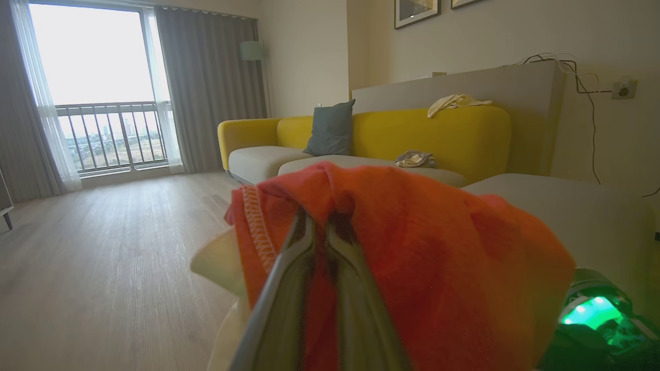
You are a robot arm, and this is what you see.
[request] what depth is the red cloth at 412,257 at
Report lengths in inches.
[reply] Around 3.6 in.
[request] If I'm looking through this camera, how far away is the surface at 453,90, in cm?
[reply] 149.6 cm from the camera.
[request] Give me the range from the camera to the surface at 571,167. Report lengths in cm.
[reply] The camera is 118.5 cm from the surface at 571,167.
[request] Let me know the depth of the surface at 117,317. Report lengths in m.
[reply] Close to 0.849 m.
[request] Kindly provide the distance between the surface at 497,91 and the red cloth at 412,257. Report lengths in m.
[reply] ~1.574 m
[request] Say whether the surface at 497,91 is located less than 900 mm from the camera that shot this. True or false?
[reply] False.
